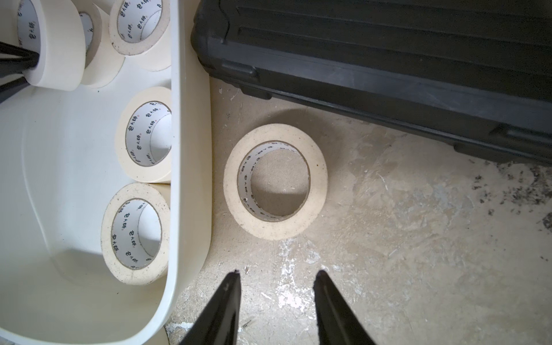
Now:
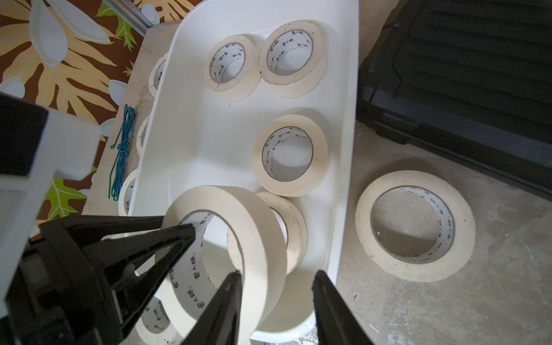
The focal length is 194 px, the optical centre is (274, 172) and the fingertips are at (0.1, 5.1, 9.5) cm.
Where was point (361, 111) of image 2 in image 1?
[209, 68]
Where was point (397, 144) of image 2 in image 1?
[264, 100]
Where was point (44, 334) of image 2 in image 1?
out of view
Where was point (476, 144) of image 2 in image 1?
[306, 81]
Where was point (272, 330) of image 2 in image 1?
[125, 337]
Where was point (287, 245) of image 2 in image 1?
[162, 236]
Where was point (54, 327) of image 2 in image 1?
out of view
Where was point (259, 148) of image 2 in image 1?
[120, 133]
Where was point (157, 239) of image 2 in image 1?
out of view
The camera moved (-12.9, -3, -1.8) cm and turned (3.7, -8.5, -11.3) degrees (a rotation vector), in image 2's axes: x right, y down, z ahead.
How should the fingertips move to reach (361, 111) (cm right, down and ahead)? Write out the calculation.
Same point in image 1: (209, 68)
Lens distortion: small
With the camera's turn undone = (209, 68) rotated by (-3.7, 8.5, 11.3) degrees = (260, 79)
Parallax in x = 260 − 361 = -101 px
Pixels from centre = 260 − 274 = -14 px
Depth = (focal length × move right − pixels from centre × move ahead) / parallax = (194 × (-12.9) − (-14) × (-1.8)) / (-101) = (-2502.6 − 25.2) / (-101) = -2527.8 / (-101) = 25.0 cm
Right of the camera ≈ 11.2 cm
Down from the camera ≈ -7.3 cm
Offset = (right, down, depth) − fingertips = (11.2, -7.3, 25.0) − (0.1, 5.1, 9.5) = (11.1, -12.4, 15.5) cm
Between the fingers? no
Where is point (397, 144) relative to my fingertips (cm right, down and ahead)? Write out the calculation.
Same point in image 1: (264, 100)
Lens distortion: small
With the camera's turn undone = (264, 100) rotated by (-3.7, 8.5, 11.3) degrees = (306, 116)
Parallax in x = 306 − 397 = -91 px
Pixels from centre = 306 − 274 = 32 px
Depth = (focal length × move right − pixels from centre × move ahead) / parallax = (194 × (-12.9) − 32 × (-1.8)) / (-91) = (-2502.6 − (-57.6)) / (-91) = -2445 / (-91) = 26.9 cm
Right of the camera ≈ 17.1 cm
Down from the camera ≈ -3.6 cm
Offset = (right, down, depth) − fingertips = (17.1, -3.6, 26.9) − (0.1, 5.1, 9.5) = (17.0, -8.7, 17.4) cm
Between the fingers? no
